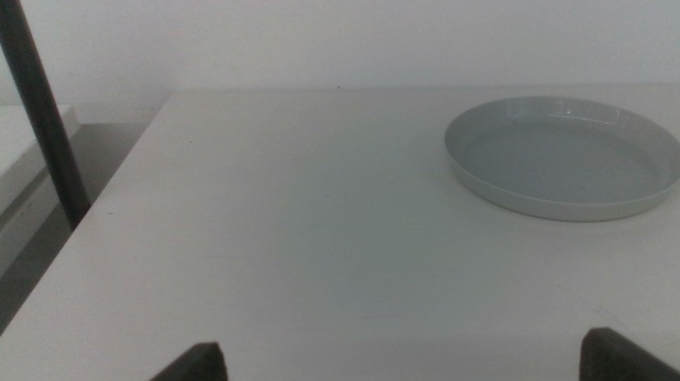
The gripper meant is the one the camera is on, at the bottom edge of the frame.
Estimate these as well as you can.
How far should the hand move laterally to line up with the dark pole? I need it in cm.
=> left by 24.4
What depth does the camera see the grey bowl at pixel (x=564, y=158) at? I need it in cm. Digits only.
=> 48.4
What's the sideways correction so the jaws line up with the grey bowl? I need it in cm.
=> right by 14.2
What forward distance along the gripper's pointing direction separates the fingertips from the dark pole? I need it in cm. Digits only.
=> 29.3
